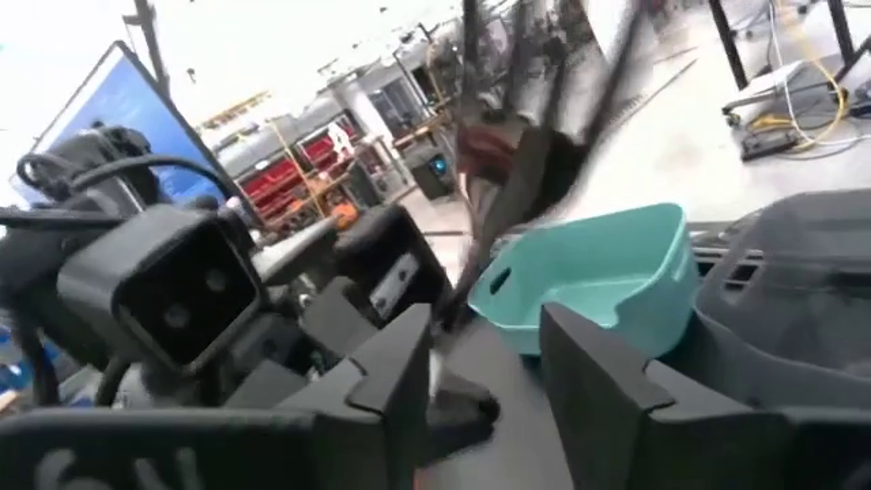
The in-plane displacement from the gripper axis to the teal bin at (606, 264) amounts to 17.2 cm right and 13.5 cm down.
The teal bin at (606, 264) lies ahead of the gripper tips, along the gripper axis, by 35.6 cm.
